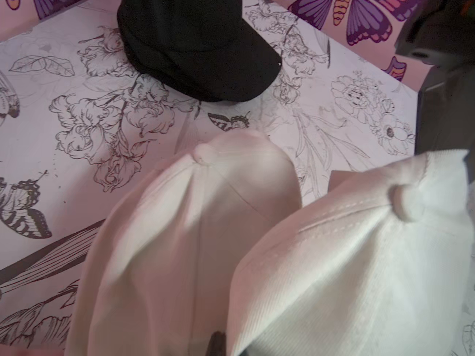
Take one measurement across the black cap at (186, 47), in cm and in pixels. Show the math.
Actual size ~ 21.4 cm
Edges: (124, 47), (271, 47)
Size in the image = 271 - 124 = 147 px
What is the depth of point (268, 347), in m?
0.09
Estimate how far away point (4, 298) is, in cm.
19.5
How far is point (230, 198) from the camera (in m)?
0.15
